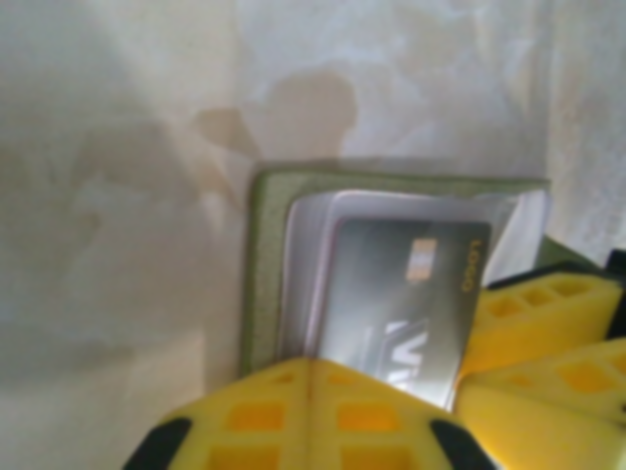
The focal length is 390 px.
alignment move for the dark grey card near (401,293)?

23 mm right and 16 mm up

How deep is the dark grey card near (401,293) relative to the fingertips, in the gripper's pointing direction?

around 12 mm

